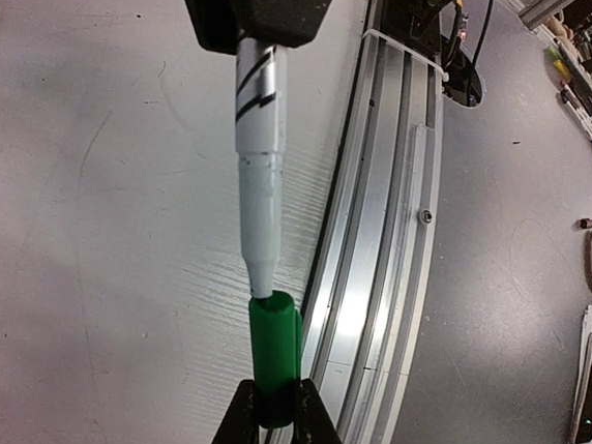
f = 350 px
Input: Where along the depth axis is pixel x=66, y=380, counting from the camera?
Output: 0.170 m
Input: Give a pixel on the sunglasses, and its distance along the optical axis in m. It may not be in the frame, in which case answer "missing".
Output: missing
Input: Does this frame include the smooth green cylindrical plastic cap? (Y/N)
Output: Y
